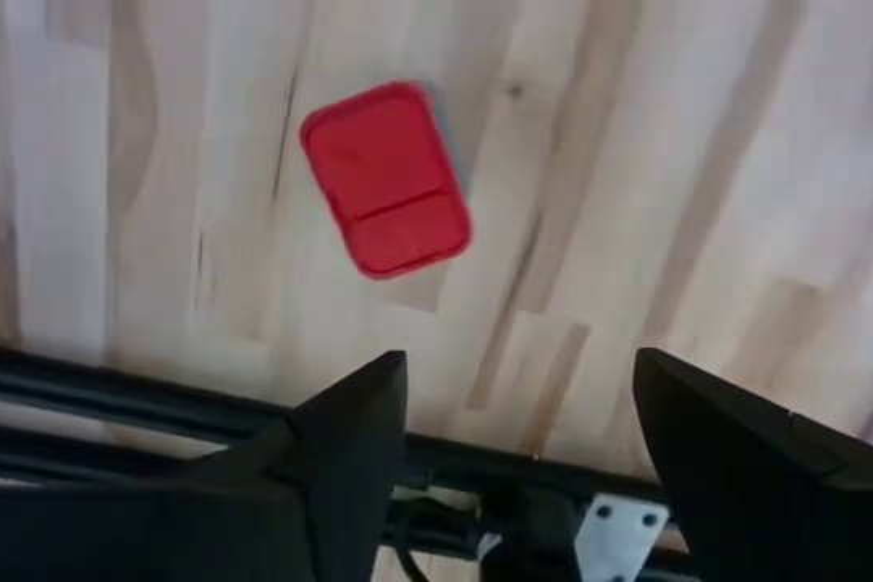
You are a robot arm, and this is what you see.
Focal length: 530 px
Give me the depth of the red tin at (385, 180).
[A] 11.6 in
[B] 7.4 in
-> [B] 7.4 in
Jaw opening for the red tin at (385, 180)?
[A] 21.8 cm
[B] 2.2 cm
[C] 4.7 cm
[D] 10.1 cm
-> [C] 4.7 cm
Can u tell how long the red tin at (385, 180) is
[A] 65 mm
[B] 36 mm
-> [A] 65 mm
